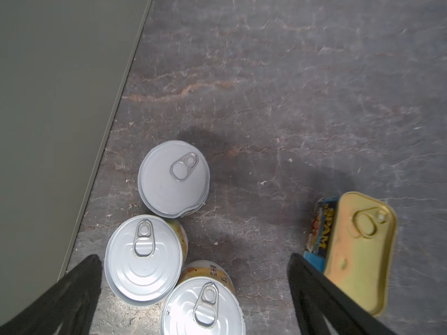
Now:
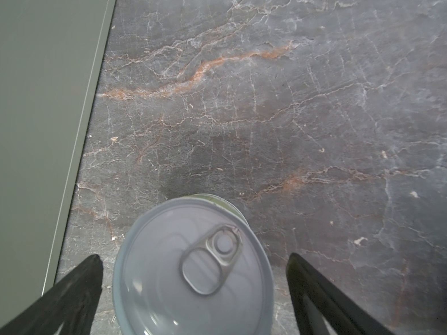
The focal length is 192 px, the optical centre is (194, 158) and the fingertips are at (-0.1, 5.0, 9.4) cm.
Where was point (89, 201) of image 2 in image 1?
[112, 159]
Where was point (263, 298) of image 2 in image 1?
[205, 182]
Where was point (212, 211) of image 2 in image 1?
[187, 147]
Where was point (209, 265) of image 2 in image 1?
[184, 168]
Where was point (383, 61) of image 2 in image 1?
[280, 94]
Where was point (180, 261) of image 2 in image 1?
[171, 166]
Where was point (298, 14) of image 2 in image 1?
[240, 65]
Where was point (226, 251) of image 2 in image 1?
[191, 163]
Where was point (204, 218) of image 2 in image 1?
[183, 149]
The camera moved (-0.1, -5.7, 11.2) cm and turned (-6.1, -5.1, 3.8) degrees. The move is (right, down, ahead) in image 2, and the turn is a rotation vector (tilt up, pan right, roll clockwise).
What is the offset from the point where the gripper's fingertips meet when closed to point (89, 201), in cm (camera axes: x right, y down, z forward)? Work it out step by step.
Same point in image 1: (112, 159)
Lens distortion: small
With the camera's turn undone = (112, 159) rotated by (6.1, 5.1, -3.8) degrees = (131, 144)
Disparity in y = 144 − 201 = -57 px
Pixels from centre = 144 − 158 = -14 px
Depth = (focal length × move down − pixels from centre × move ahead) ÷ disparity = (192 × (-5.7) − (-14) × 11.2) ÷ (-57) = (-1094.4 − (-156.8)) ÷ (-57) = -937.6 ÷ (-57) = 16.4 cm
Right of the camera ≈ -9.0 cm
Down from the camera ≈ 3.4 cm
From the fingertips = (right, down, depth) − fingertips = (-9.0, 3.4, 16.4) − (-0.1, 5.0, 9.4) = (-8.9, -1.6, 7.0) cm
Would closing now pinch that exact spot? no
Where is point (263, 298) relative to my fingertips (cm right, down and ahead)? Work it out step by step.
Same point in image 1: (205, 182)
Lens distortion: small
With the camera's turn undone = (205, 182) rotated by (6.1, 5.1, -3.8) degrees = (223, 160)
Disparity in y = 160 − 298 = -138 px
Pixels from centre = 160 − 158 = 2 px
Depth = (focal length × move down − pixels from centre × move ahead) ÷ disparity = (192 × (-5.7) − 2 × 11.2) ÷ (-138) = (-1094.4 − 22.4) ÷ (-138) = -1116.8 ÷ (-138) = 8.1 cm
Right of the camera ≈ 2.9 cm
Down from the camera ≈ 5.5 cm
From the fingertips = (right, down, depth) − fingertips = (2.9, 5.5, 8.1) − (-0.1, 5.0, 9.4) = (3.0, 0.5, -1.3) cm
Would closing now pinch that exact spot? maybe
